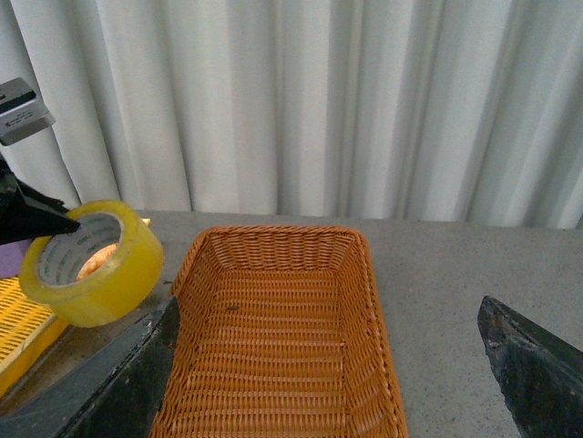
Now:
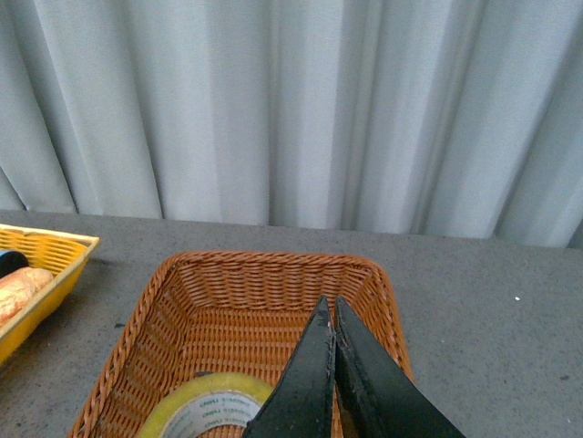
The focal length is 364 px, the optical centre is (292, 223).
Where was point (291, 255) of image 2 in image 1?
[294, 227]
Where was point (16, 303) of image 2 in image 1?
[97, 261]
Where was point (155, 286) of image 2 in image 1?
[196, 248]
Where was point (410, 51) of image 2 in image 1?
[382, 74]
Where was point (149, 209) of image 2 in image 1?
[181, 203]
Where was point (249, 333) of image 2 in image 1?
[264, 284]
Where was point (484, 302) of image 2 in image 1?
[445, 264]
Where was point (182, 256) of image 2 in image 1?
[214, 229]
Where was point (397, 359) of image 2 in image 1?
[369, 287]
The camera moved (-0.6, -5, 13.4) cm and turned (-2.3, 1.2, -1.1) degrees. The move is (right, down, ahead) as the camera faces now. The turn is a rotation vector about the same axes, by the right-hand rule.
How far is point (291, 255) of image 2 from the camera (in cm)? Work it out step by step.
In image 1: (294, 227)
Lens distortion: small
Corrected for the turn = (294, 227) rotated by (2.3, -1.2, 1.1) degrees = (286, 212)
Shift in y = 212 - 255 = -43 px
Pixels from centre = 212 - 223 = -11 px
Depth = (focal length * move down - pixels from centre * move ahead) / shift = (364 * (-5) - (-11) * 13.4) / (-43) = (-1820 - (-147.4)) / (-43) = -1672.6 / (-43) = 38.9 cm
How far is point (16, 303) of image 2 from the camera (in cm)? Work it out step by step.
In image 1: (97, 261)
Lens distortion: small
Corrected for the turn = (97, 261) rotated by (2.3, -1.2, 1.1) degrees = (87, 243)
Shift in x = 87 - 16 = 71 px
Pixels from centre = 87 - 292 = -205 px
Depth = (focal length * move right - pixels from centre * move ahead) / shift = (364 * (-0.6) - (-205) * 13.4) / 71 = (-218.4 - (-2747)) / 71 = 2528.6 / 71 = 35.6 cm
